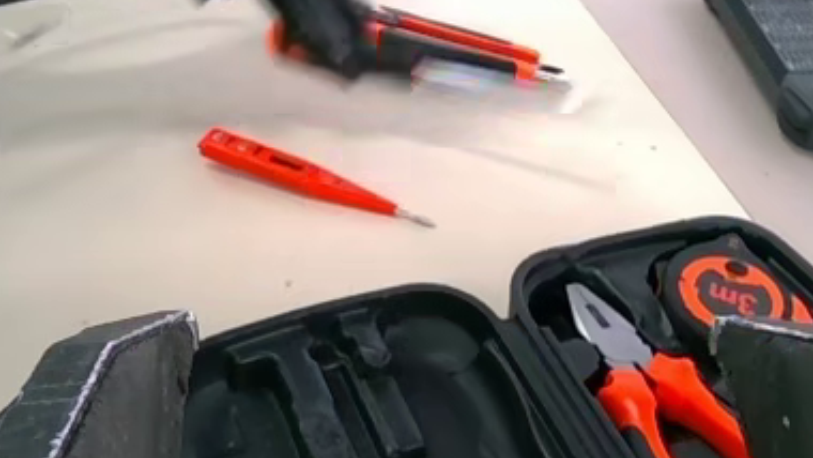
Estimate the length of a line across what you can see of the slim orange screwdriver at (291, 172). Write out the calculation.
Physical span ~ 12.1 cm
Opposite edges: (201, 139), (433, 226)
Span in the image = sqrt((433 - 201)**2 + (226 - 139)**2) = 248 px
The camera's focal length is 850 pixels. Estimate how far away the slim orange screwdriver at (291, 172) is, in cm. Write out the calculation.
Depth = focal length * physical span / span in the image = 850 * 12.1 / 248 = 41.5 cm
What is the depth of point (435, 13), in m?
0.548
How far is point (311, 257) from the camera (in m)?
0.386
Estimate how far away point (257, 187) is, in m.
0.415
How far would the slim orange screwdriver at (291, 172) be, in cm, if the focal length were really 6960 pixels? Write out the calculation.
Depth = focal length * physical span / span in the image = 6960 * 12.1 / 248 = 339.6 cm
